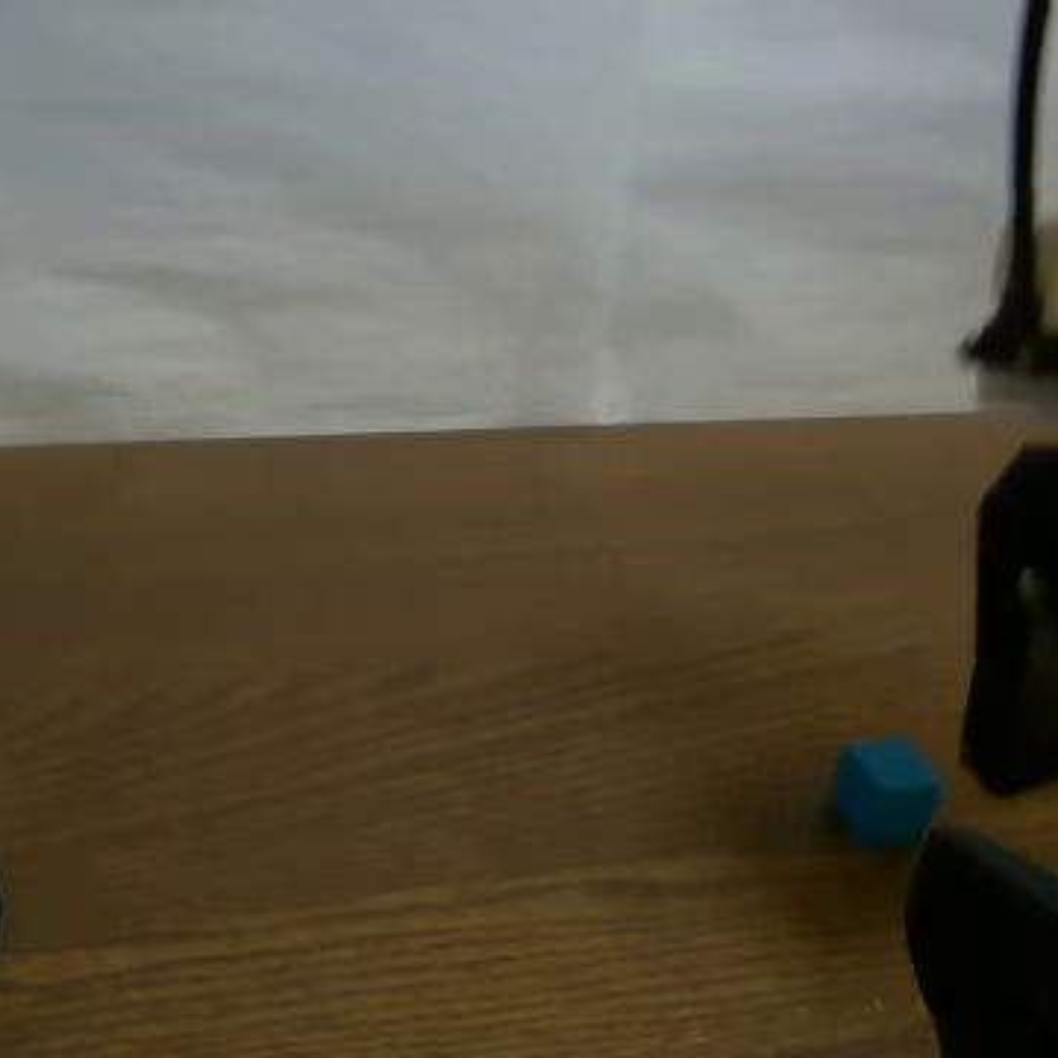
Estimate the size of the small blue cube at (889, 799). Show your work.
Physical size ≈ 3.8 cm
Opposite edges: (889, 739), (889, 844)
Size in the image = 844 - 739 = 105 px
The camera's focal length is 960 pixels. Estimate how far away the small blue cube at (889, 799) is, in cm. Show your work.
Distance from the camera = focal length × physical size / size in the image = 960 × 3.8 / 105 = 34.7 cm
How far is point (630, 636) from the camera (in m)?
0.456
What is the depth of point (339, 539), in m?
0.525
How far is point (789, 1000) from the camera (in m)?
0.288
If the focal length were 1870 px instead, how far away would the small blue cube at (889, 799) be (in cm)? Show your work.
Distance from the camera = focal length × physical size / size in the image = 1870 × 3.8 / 105 = 67.7 cm
